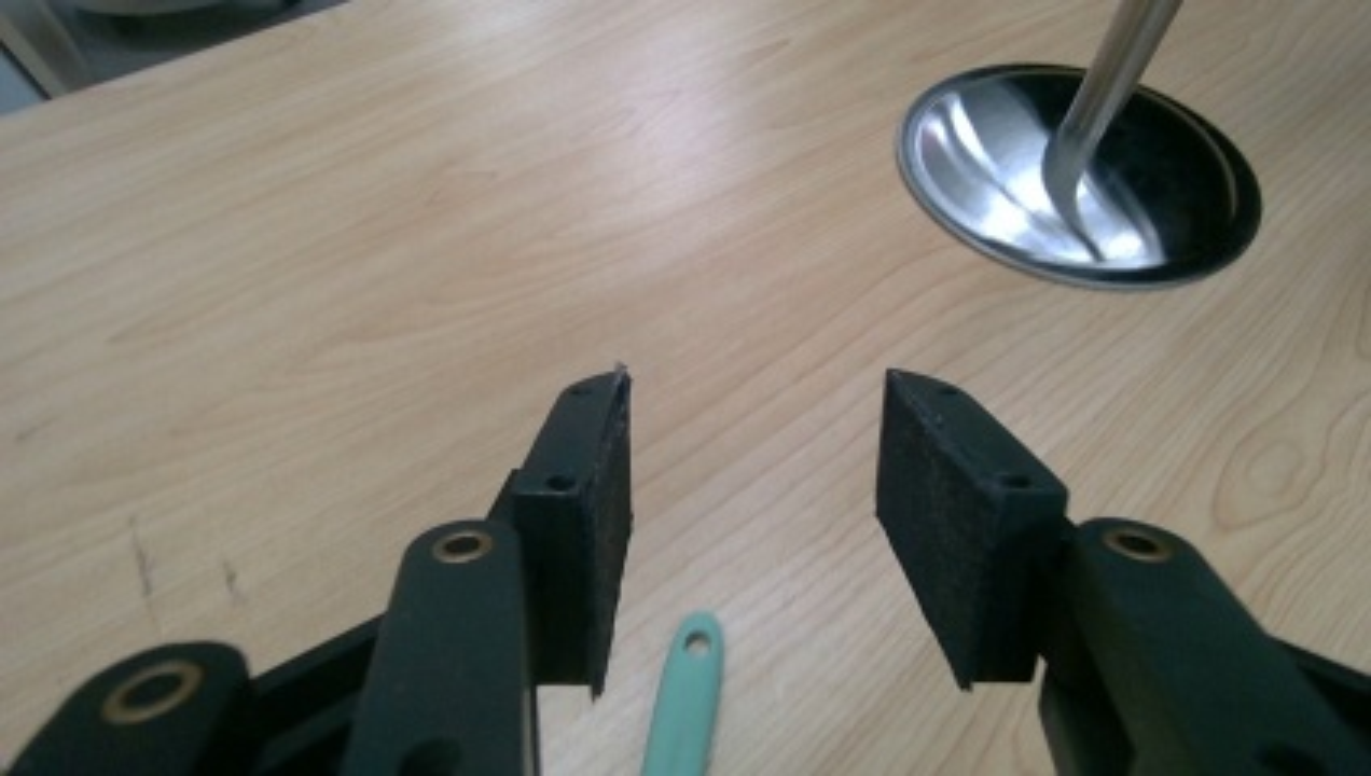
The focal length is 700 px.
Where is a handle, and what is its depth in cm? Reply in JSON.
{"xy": [683, 706], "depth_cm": 17.8}
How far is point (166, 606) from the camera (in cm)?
20.1
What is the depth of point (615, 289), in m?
0.266
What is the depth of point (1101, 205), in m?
0.279
